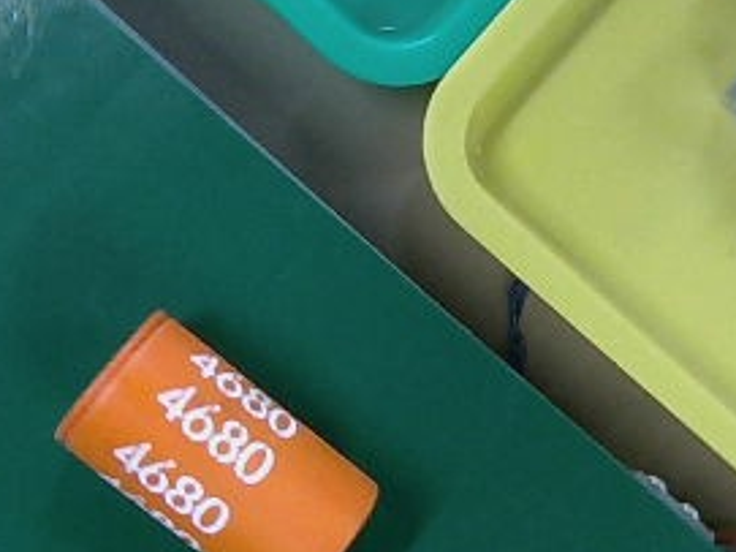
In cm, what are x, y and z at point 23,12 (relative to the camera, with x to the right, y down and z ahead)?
(-9.9, -7.6, 37.3)

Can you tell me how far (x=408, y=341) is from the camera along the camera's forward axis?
1.256 ft

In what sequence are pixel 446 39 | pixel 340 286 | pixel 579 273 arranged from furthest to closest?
1. pixel 579 273
2. pixel 446 39
3. pixel 340 286

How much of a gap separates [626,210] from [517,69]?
68 millimetres

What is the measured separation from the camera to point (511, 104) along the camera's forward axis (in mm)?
456

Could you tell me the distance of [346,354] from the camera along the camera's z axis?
1.252 feet

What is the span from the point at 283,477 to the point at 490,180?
5.94 inches

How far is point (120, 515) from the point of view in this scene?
14.74 inches

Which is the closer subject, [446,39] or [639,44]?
[446,39]

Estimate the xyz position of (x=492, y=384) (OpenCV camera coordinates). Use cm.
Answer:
(3.9, 3.4, 38.4)

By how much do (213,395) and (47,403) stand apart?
2.14 inches

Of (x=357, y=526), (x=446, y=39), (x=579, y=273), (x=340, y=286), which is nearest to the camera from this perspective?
(x=357, y=526)

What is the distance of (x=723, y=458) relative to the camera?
1.430 ft

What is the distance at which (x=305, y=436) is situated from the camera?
1.184ft

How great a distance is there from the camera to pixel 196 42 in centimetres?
45.0

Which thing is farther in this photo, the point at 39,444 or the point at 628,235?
the point at 628,235

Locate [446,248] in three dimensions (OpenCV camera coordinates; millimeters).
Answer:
(29, -10, 456)

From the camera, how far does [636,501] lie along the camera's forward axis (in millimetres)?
388

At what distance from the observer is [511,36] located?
16.79 inches

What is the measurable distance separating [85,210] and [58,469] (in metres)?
0.076

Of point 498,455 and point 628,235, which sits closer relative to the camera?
point 498,455

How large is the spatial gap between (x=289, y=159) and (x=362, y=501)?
14.4cm

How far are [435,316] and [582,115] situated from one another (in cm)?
11.9
